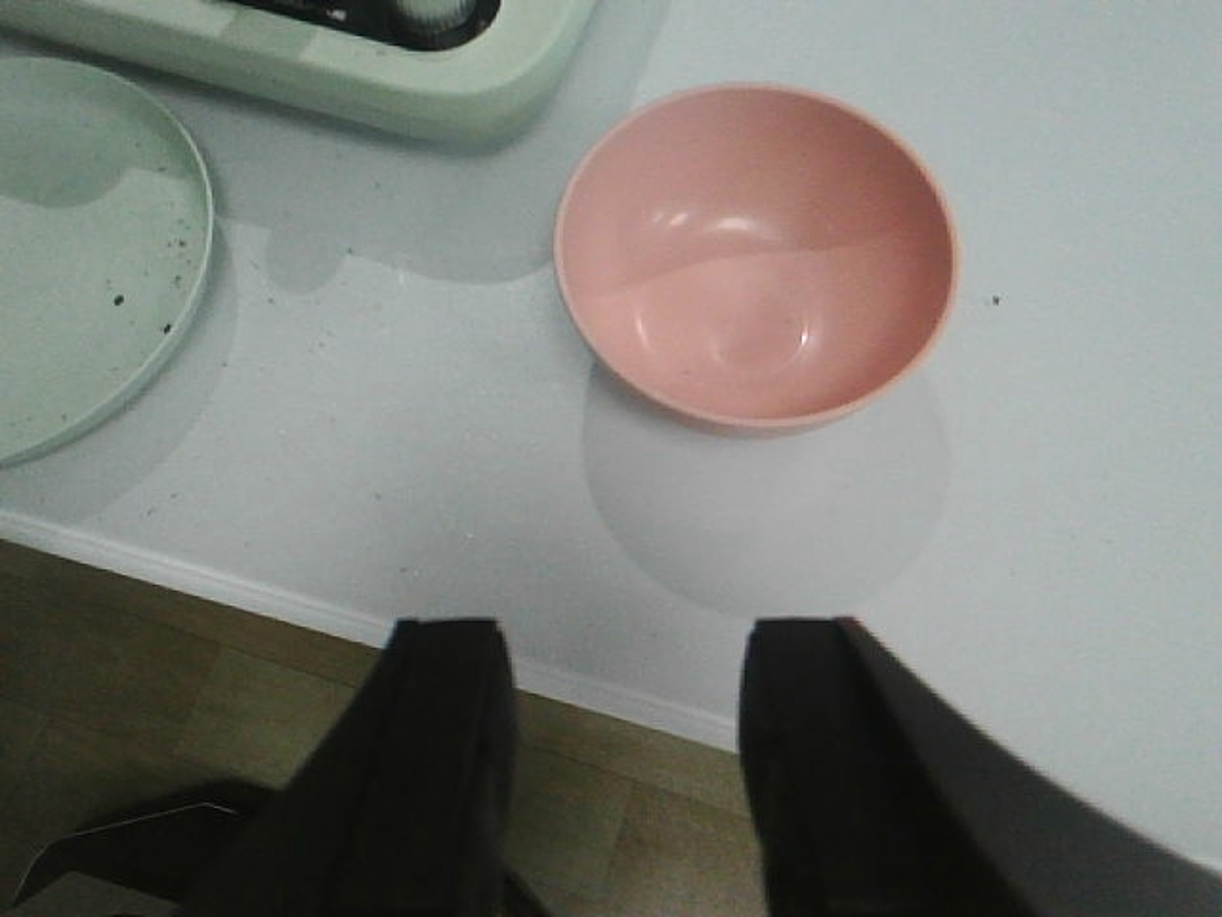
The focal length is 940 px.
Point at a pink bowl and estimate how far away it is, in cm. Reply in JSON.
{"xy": [757, 243], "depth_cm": 36.8}
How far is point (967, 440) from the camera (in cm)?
35.3
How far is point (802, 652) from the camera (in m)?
0.103
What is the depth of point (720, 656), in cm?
32.3
